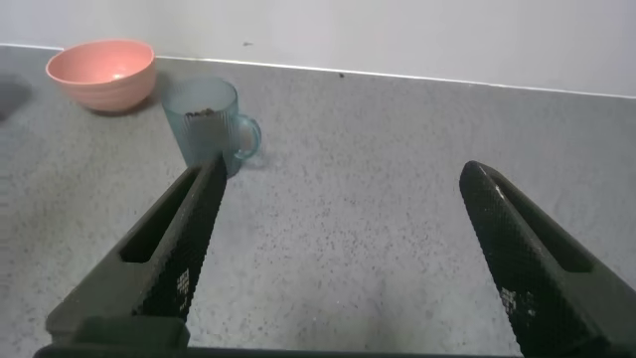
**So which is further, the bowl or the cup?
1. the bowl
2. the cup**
1.

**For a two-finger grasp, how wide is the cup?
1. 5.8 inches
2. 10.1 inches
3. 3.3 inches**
3.

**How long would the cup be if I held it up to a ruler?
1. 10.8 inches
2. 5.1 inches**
2.

